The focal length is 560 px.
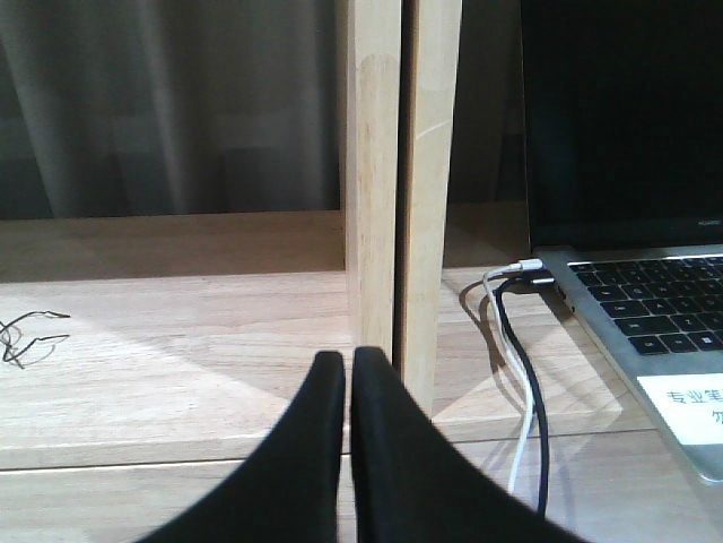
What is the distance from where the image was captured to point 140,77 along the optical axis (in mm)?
588

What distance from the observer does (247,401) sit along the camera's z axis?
33.5 centimetres

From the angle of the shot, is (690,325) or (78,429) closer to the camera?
(78,429)

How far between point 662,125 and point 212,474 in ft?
1.425

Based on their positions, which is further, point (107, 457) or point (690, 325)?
point (690, 325)

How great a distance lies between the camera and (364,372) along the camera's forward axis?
0.103 meters

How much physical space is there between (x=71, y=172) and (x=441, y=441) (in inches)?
24.98

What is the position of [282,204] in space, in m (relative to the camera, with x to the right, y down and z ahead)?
(-0.079, -0.052, 0.664)

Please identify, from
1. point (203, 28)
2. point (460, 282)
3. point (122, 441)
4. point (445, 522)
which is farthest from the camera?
point (203, 28)

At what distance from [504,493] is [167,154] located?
0.615m

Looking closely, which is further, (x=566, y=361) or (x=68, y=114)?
(x=68, y=114)

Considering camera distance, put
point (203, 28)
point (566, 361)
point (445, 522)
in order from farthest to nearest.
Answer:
1. point (203, 28)
2. point (566, 361)
3. point (445, 522)

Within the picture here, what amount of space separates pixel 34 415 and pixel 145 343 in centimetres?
7.9

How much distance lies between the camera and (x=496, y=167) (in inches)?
24.92

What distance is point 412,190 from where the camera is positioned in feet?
0.833

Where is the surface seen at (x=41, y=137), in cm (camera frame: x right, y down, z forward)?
(-32.7, -11.8, 59.8)

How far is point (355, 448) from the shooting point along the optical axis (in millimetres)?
100

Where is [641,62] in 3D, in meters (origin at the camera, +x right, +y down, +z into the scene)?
(0.237, -0.151, 0.459)

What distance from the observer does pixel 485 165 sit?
0.631 metres

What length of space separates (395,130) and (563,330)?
23.1 centimetres

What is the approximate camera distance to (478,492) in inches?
2.65

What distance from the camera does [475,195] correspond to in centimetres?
64.7

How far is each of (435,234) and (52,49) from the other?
488mm
